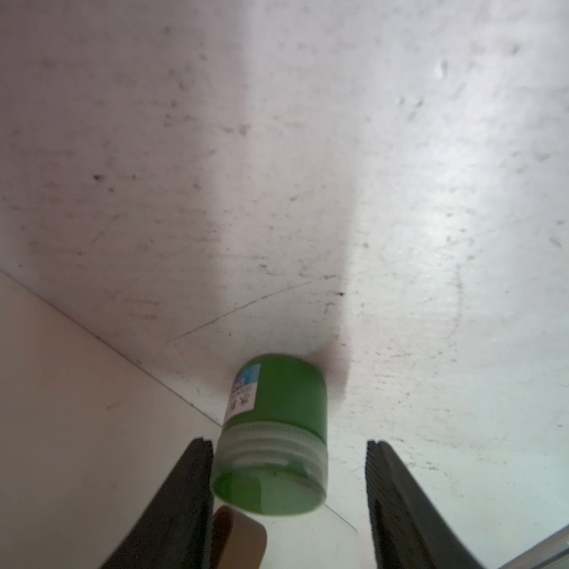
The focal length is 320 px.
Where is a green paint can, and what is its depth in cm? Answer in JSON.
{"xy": [268, 475], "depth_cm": 8.2}
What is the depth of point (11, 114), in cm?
6.5
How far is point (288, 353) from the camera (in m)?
0.104
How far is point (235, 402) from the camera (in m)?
0.096
